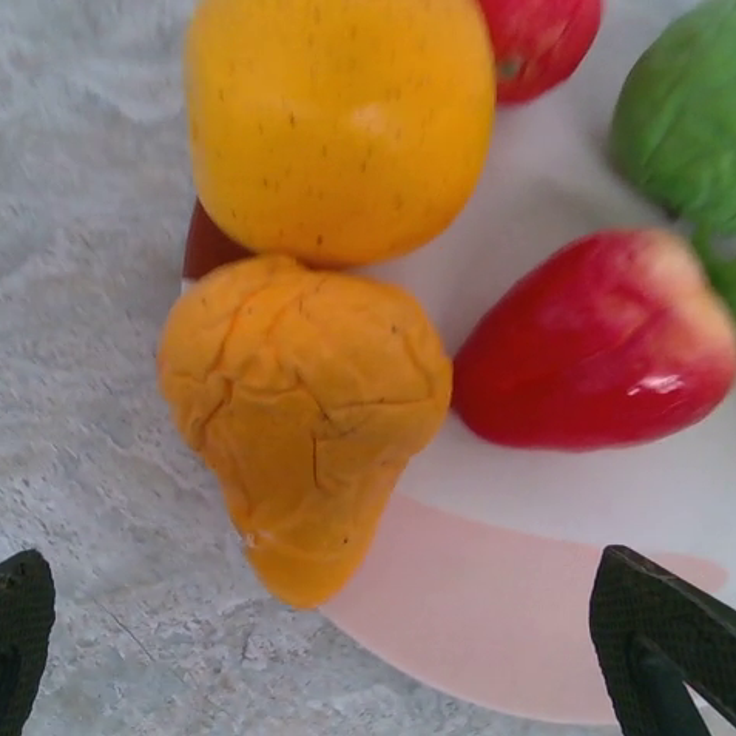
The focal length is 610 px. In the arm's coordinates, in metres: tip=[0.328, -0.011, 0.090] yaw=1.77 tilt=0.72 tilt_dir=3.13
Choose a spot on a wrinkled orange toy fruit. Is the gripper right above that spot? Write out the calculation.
Wrinkled orange toy fruit: pixel (309, 417)
Spot straight below the gripper: (288, 560)
Error right in the picture ≈ 0.001 m
Error up in the picture ≈ 0.029 m
Picture right, in the arm's axes = (cos(yaw), sin(yaw)) = (cos(1.77), sin(1.77)) = (-0.198, 0.980)
Picture up, in the arm's axes = (-sin(yaw), cos(yaw)) = (-0.980, -0.198)
Move = error right × picture right + error up × picture up = 0.001 × (-0.198, 0.980) + 0.029 × (-0.980, -0.198) = (-0.029, -0.005) m
Target = tip + move = (0.328, -0.011) + (-0.029, -0.005) = (0.299, -0.016) m
Length of the move = √((-0.029)² + (-0.005)²) = 0.029 m
Lined up (within 0.02 m)? 0.029 ≥ 0.02, so no
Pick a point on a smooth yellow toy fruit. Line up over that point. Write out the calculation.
Smooth yellow toy fruit: pixel (340, 124)
Spot straight below the gripper: (288, 560)
Error right in the picture ≈ 0.005 m
Error up in the picture ≈ 0.088 m
Picture right, in the arm's axes = (cos(yaw), sin(yaw)) = (cos(1.77), sin(1.77)) = (-0.198, 0.980)
Picture up, in the arm's axes = (-sin(yaw), cos(yaw)) = (-0.980, -0.198)
Move = error right × picture right + error up × picture up = 0.005 × (-0.198, 0.980) + 0.088 × (-0.980, -0.198) = (-0.087, -0.013) m
Target = tip + move = (0.328, -0.011) + (-0.087, -0.013) = (0.241, -0.024) m
Length of the move = √((-0.087)² + (-0.013)²) = 0.088 m
Already lined up (within 0.02 m)? 0.088 ≥ 0.02, so no
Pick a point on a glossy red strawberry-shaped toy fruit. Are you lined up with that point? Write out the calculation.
Glossy red strawberry-shaped toy fruit: pixel (594, 340)
Spot straight below the gripper: (288, 560)
Error right in the picture ≈ 0.077 m
Error up in the picture ≈ 0.052 m
Picture right, in the arm's axes = (cos(yaw), sin(yaw)) = (cos(1.77), sin(1.77)) = (-0.198, 0.980)
Picture up, in the arm's axes = (-sin(yaw), cos(yaw)) = (-0.980, -0.198)
Move = error right × picture right + error up × picture up = 0.077 × (-0.198, 0.980) + 0.052 × (-0.980, -0.198) = (-0.066, 0.065) m
Target = tip + move = (0.328, -0.011) + (-0.066, 0.065) = (0.262, 0.054) m
Length of the move = √((-0.066)² + 0.065²) = 0.093 m
Lined up (within 0.02 m)? 0.093 ≥ 0.02, so no
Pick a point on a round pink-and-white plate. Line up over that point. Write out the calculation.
Round pink-and-white plate: pixel (519, 633)
Spot straight below the gripper: (288, 560)
Error right in the picture ≈ 0.073 m
Error up in the picture ≈ -0.025 m
Picture right, in the arm's axes = (cos(yaw), sin(yaw)) = (cos(1.77), sin(1.77)) = (-0.198, 0.980)
Picture up, in the arm's axes = (-sin(yaw), cos(yaw)) = (-0.980, -0.198)
Move = error right × picture right + error up × picture up = 0.073 × (-0.198, 0.980) + (-0.025) × (-0.980, -0.198) = (0.010, 0.076) m
Target = tip + move = (0.328, -0.011) + (0.010, 0.076) = (0.338, 0.065) m
Length of the move = √(0.010² + 0.076²) = 0.077 m
Already lined up (within 0.02 m)? 0.077 ≥ 0.02, so no
